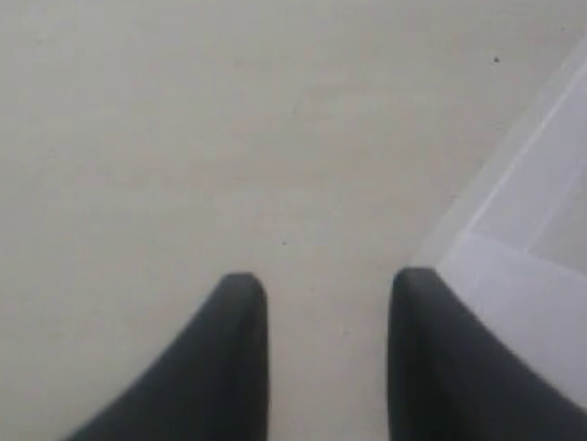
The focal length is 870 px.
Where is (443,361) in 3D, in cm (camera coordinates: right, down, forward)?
(1.6, 1.5, 9.2)

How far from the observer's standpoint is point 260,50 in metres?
0.485

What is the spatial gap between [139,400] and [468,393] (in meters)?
0.031

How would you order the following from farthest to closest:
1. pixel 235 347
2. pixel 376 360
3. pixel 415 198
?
1. pixel 415 198
2. pixel 376 360
3. pixel 235 347

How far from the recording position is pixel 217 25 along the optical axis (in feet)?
1.672

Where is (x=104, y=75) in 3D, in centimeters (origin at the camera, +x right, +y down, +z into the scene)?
(-10.4, -8.0, 48.1)

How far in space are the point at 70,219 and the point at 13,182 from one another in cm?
4.5

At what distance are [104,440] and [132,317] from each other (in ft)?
0.908

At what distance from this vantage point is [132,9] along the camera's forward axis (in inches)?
21.05

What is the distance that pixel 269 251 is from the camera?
14.42 inches

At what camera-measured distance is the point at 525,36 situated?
466 millimetres

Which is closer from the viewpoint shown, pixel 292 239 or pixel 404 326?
pixel 404 326

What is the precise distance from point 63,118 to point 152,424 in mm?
397

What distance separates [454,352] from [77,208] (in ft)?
1.073

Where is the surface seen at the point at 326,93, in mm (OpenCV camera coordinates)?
(17, -66, 447)

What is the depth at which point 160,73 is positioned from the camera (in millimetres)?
477

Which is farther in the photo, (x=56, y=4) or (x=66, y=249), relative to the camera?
(x=56, y=4)

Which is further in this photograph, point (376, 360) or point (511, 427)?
point (376, 360)

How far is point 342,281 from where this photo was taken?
34.9 cm

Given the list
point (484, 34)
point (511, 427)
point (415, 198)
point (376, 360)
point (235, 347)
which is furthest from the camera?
point (484, 34)

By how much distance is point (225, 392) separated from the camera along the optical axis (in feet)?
0.318

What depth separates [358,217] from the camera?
0.375 m

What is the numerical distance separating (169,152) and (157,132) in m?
0.019
